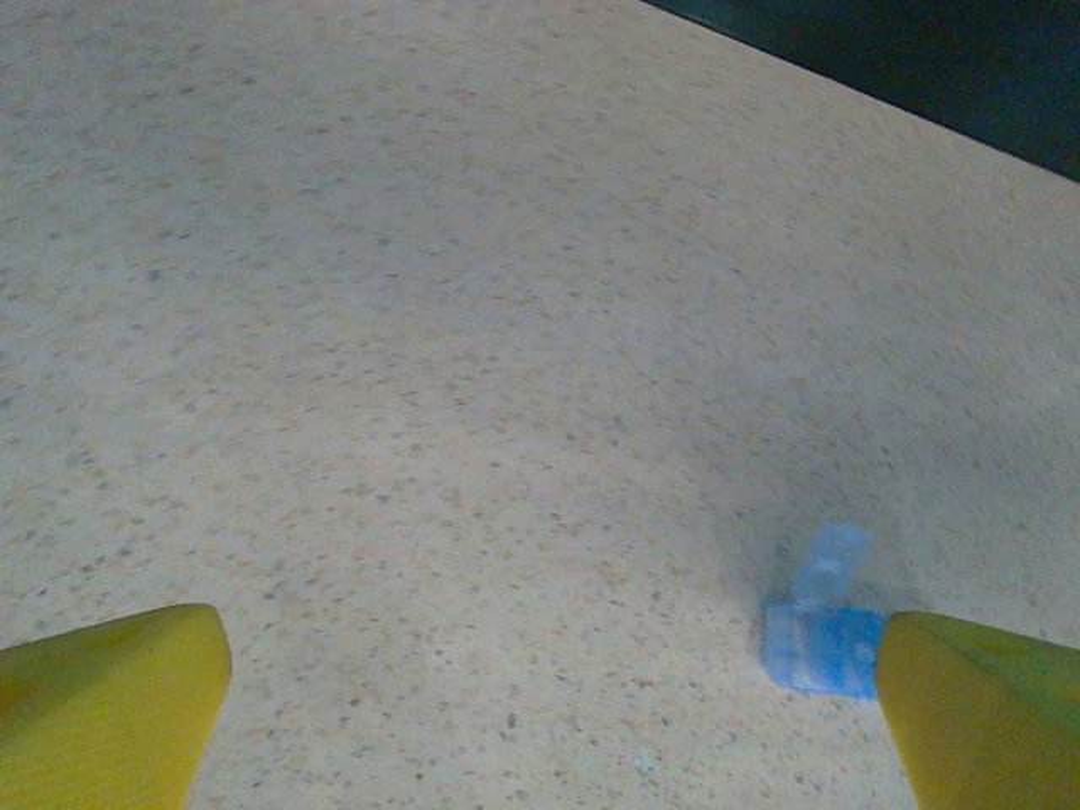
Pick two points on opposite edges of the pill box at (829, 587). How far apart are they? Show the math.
Actual span: about 7.8 cm
Edge pixels: (815, 692), (838, 525)
Span in the image = sqrt((838 - 815)^2 + (692 - 525)^2) = 169 px
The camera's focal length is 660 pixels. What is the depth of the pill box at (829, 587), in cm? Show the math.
Distance from the camera = focal length * actual span / span in the image = 660 * 7.8 / 169 = 30.5 cm
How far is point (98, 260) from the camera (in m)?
0.26
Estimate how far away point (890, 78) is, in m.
0.44
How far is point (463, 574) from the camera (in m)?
0.28
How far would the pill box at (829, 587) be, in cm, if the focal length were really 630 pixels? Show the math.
Distance from the camera = focal length * actual span / span in the image = 630 * 7.8 / 169 = 29.1 cm
